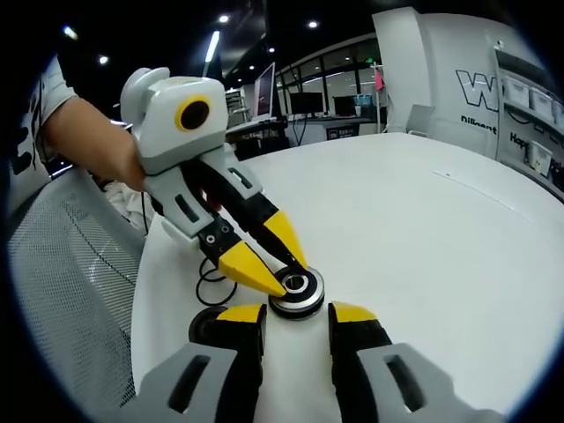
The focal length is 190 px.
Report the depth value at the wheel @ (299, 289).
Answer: 12.5 cm.
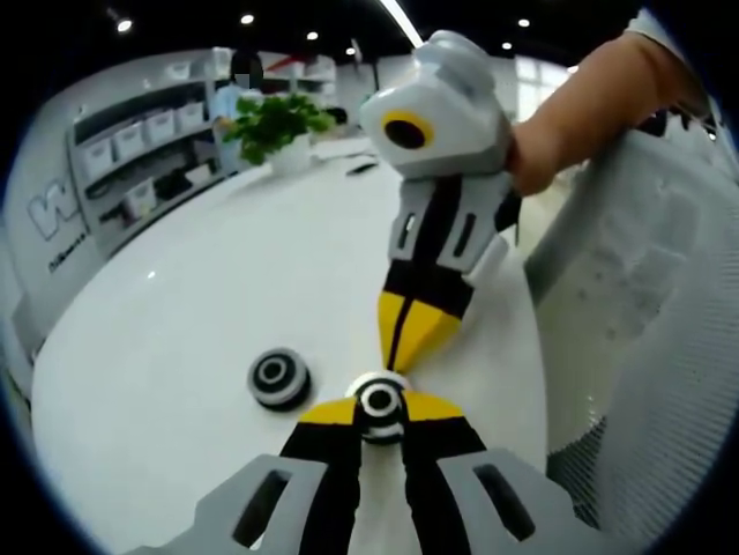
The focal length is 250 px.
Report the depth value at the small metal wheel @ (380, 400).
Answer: 12.7 cm.
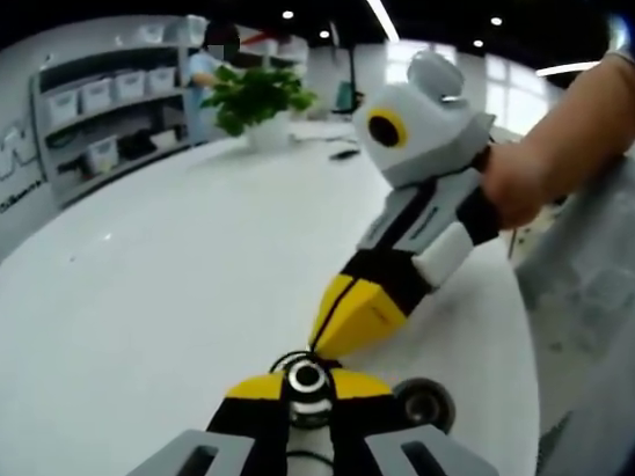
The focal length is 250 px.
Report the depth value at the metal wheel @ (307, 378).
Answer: 11.3 cm.
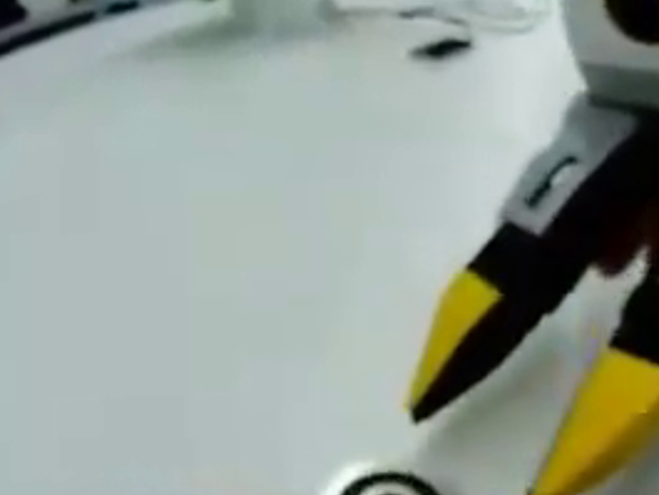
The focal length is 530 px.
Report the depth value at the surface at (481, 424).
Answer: 17.0 cm.
